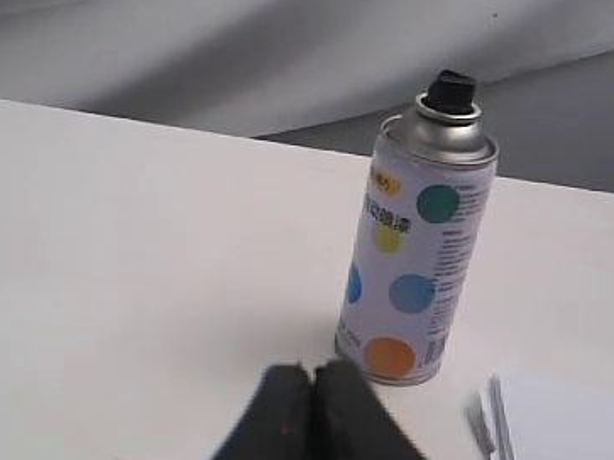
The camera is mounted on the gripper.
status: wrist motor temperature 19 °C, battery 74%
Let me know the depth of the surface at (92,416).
39 centimetres

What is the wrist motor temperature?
The wrist motor temperature is 19 °C.

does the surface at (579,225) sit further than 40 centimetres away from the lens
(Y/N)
Y

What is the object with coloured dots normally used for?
Spraying paint.

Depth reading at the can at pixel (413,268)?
40 centimetres

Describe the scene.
A spray can with colourful dots and a black nozzle stands on a pale, flat surface. A white flat item and a thin metallic-looking object are at the lower right, and the dark tips of a gripper show at the bottom. Light grey draped material hangs in the background.

